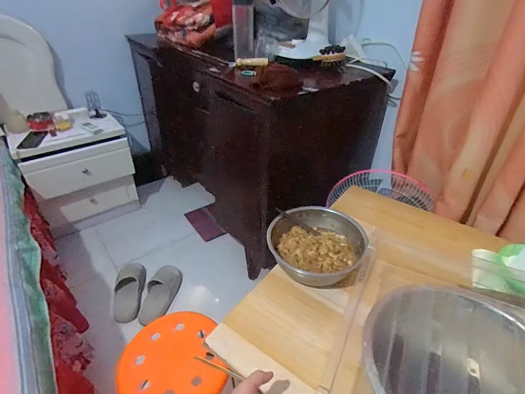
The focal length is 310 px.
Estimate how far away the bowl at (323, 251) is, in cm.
77.9
